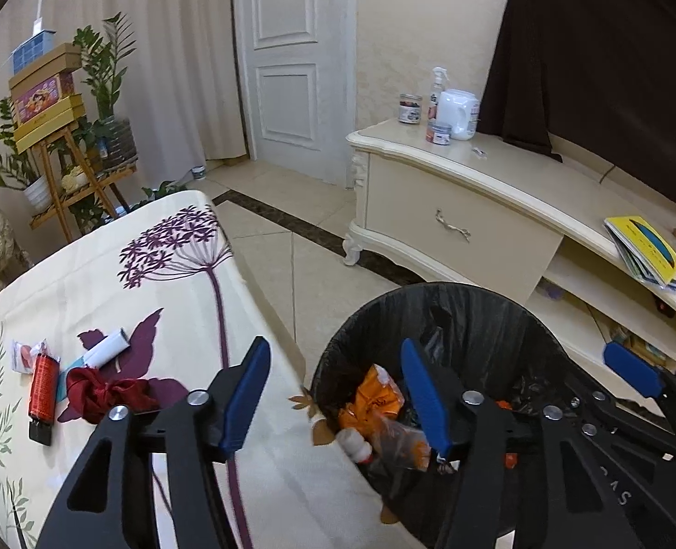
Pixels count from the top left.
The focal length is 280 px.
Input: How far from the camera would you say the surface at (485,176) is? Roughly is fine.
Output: 585 millimeters.
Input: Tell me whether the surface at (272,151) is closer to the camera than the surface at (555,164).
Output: No.
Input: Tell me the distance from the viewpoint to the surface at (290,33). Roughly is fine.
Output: 1137 millimeters.
